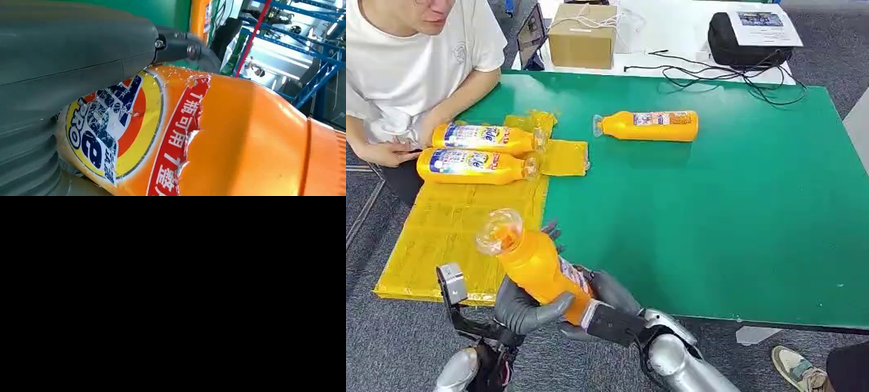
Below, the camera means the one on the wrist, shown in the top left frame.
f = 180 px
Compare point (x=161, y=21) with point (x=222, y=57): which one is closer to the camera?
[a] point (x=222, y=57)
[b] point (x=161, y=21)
b
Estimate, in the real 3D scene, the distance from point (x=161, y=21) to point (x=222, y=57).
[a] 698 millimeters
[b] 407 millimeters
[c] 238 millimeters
a
